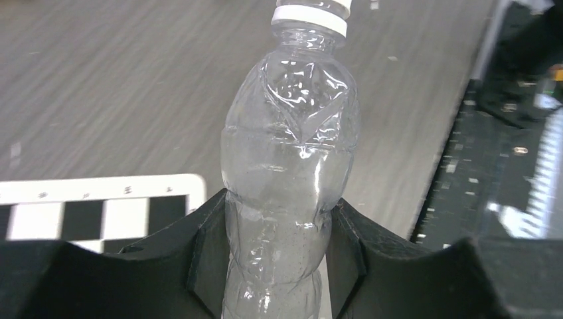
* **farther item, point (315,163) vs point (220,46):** point (220,46)
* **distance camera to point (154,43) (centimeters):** 32.3
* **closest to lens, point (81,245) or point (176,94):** point (81,245)
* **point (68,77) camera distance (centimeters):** 29.8
